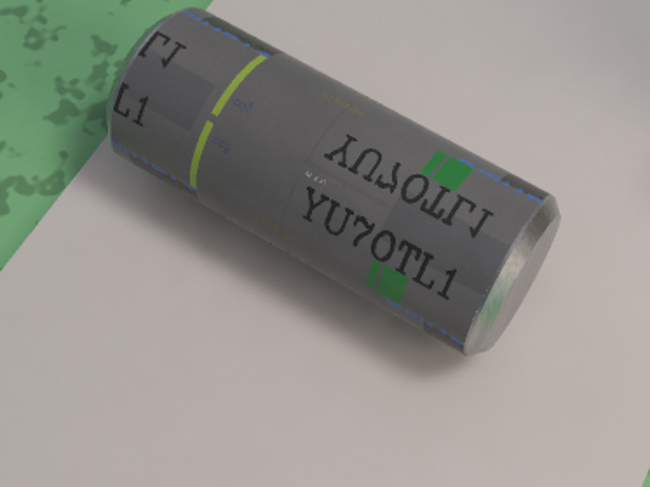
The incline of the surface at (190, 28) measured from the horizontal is 19°.
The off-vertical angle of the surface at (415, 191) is 81°.
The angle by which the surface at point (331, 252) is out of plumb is 18°.
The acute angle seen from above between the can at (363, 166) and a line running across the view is 33°.
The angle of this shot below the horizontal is 63°.
